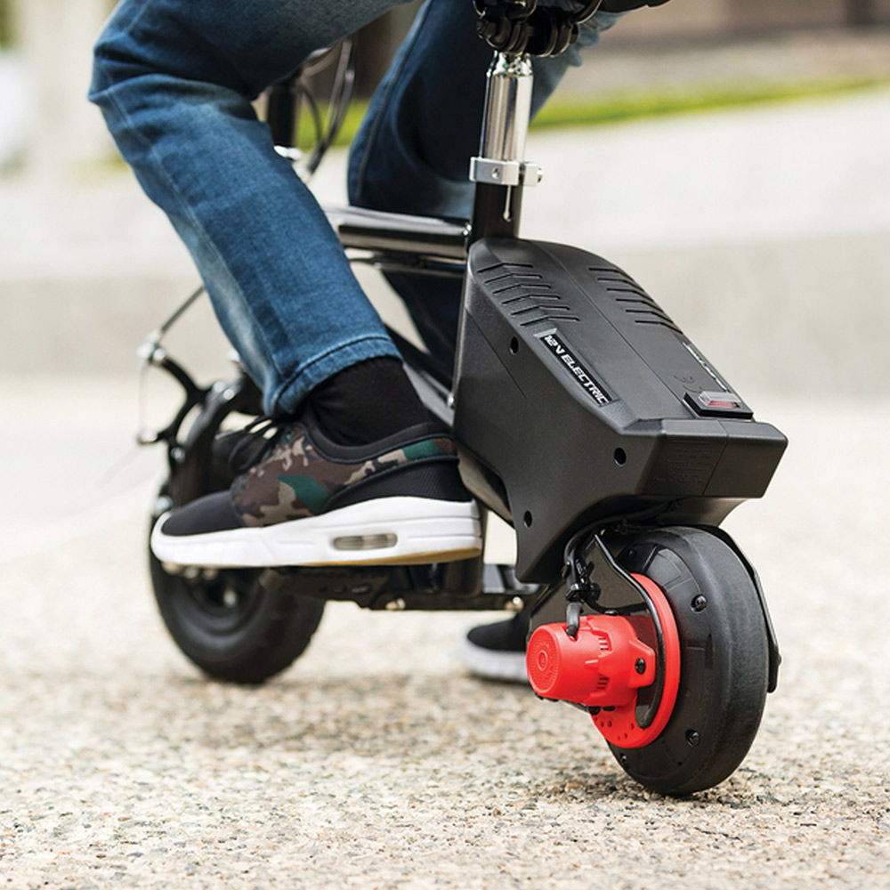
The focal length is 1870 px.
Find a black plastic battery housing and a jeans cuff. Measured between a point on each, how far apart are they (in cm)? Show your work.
Black plastic battery housing: at (591, 403), depth ≈ 145.1 cm
Jeans cuff: at (325, 370), depth ≈ 160.3 cm
Gap across the image ≈ 21.8 cm
Depth gap = 160.3 - 145.1 = 15.2 cm
Total distance = sqrt(gap across the image^2 + depth gap^2) = sqrt(21.8^2 + 15.2^2) = 26.6 cm
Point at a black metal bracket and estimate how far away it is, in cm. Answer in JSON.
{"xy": [407, 585], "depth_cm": 169.3}
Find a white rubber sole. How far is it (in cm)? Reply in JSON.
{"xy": [335, 538], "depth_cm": 161.2}
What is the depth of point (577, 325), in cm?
150.9
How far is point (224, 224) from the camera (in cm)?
164.4
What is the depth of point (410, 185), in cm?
184.1
